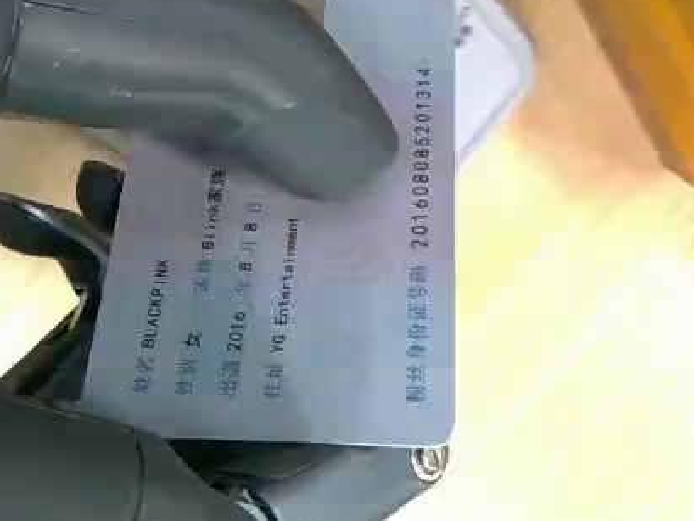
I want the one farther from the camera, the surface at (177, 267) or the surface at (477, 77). The surface at (477, 77) lies farther out.
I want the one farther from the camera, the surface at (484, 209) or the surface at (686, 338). The surface at (686, 338) lies farther out.
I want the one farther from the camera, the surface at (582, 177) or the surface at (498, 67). The surface at (582, 177) lies farther out.
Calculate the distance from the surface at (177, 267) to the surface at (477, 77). My estimate is 116 mm.
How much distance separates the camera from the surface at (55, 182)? It's about 188 mm away.
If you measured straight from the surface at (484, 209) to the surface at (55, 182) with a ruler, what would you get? I'd say 133 mm.
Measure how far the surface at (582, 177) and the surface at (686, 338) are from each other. The distance is about 107 mm.
